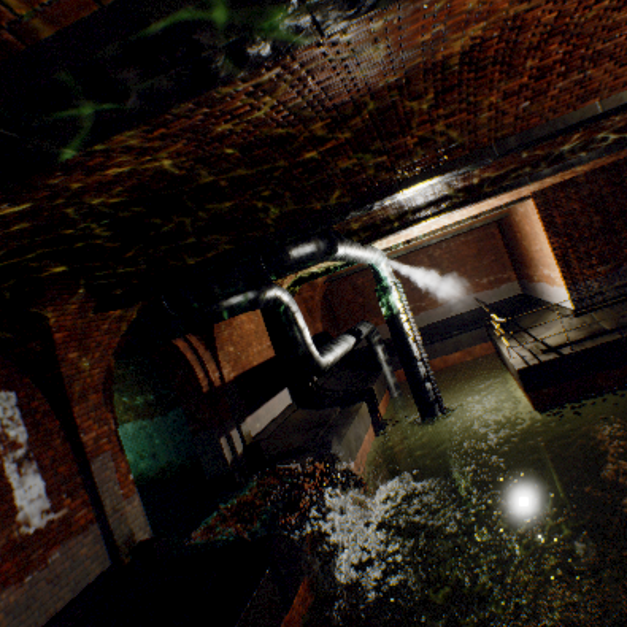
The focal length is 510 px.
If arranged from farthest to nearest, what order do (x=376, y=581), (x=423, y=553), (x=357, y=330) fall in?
(x=357, y=330), (x=423, y=553), (x=376, y=581)

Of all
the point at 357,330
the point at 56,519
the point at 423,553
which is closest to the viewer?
the point at 56,519

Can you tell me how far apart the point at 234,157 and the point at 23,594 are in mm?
5930

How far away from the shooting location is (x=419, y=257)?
2575cm

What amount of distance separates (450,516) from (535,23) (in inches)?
661

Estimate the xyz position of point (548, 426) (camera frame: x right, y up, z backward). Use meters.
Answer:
(6.26, -2.95, -13.42)

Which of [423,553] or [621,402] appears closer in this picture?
[621,402]

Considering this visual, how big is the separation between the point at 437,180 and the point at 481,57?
2319 millimetres

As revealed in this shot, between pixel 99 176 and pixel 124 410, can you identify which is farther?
pixel 124 410

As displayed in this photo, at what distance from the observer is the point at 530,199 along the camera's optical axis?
15.1m

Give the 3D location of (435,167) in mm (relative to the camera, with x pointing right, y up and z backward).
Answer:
(1554, 1851, -6234)

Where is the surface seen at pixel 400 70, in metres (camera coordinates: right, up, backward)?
(0.69, 1.91, -3.85)

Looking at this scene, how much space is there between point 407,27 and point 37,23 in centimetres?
216

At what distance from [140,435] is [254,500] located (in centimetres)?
399

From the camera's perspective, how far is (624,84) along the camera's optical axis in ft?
18.0

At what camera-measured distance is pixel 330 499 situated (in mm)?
10796

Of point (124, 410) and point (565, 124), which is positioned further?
point (124, 410)

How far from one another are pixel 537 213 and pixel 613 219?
214 centimetres

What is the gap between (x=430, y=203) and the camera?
10.6m

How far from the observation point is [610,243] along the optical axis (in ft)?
47.9

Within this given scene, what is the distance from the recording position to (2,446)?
6.90m

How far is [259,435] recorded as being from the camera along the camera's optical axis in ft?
45.2

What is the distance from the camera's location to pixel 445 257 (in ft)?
83.5
